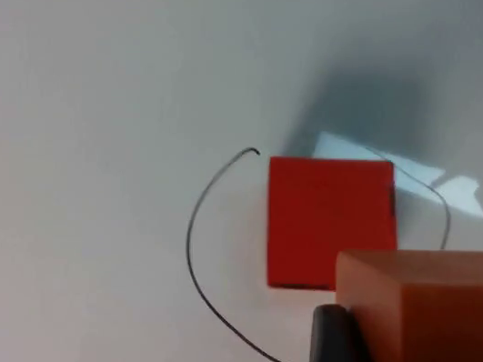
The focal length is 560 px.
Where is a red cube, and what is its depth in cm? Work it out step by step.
Pixel: (330, 220)
Edge pixels: (268, 222), (397, 225)
Size in the image = √((397 − 268)² + (225 − 222)²) = 129 px
Physical size ≈ 4.9 cm
Distance from the camera = focal length × physical size ÷ size in the image = 560 × 4.9 ÷ 129 = 21.3 cm
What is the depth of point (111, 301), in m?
0.266
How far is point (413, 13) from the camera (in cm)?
28.7
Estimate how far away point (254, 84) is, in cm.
28.2
